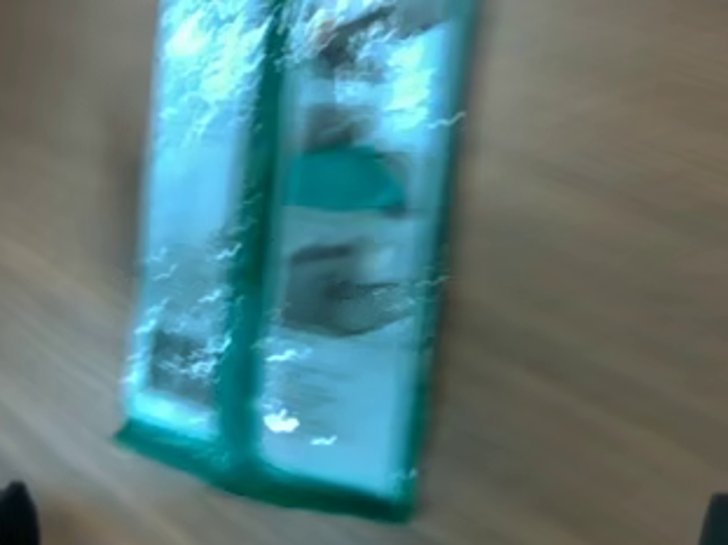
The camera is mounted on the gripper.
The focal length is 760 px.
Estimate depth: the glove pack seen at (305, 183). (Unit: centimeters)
28.8 centimeters from the camera.
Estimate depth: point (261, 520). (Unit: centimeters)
32.7 centimeters from the camera.
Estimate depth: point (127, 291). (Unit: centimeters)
35.3 centimeters from the camera.
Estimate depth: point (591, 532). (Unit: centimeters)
26.2 centimeters from the camera.
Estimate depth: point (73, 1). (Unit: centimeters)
35.7 centimeters from the camera.
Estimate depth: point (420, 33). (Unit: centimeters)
26.6 centimeters from the camera.
